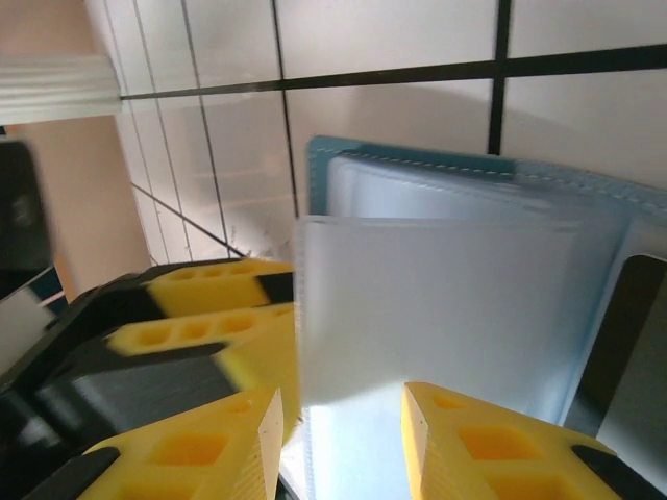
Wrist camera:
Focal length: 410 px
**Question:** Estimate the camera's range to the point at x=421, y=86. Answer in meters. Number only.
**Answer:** 0.113

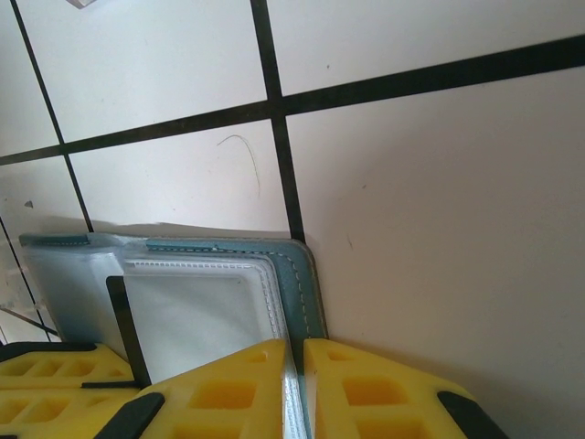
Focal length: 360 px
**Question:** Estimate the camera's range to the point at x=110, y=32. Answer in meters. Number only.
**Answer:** 0.098

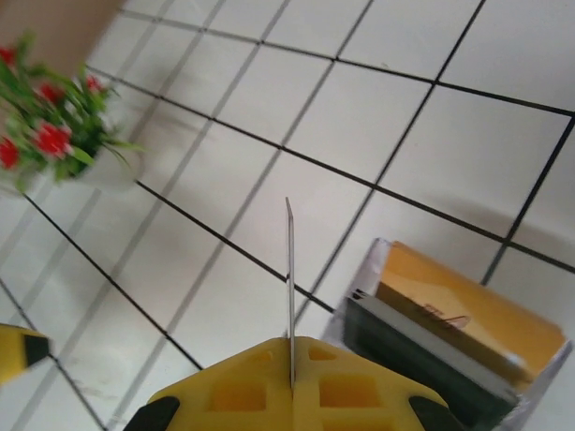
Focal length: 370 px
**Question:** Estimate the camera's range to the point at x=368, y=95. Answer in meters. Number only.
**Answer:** 0.323

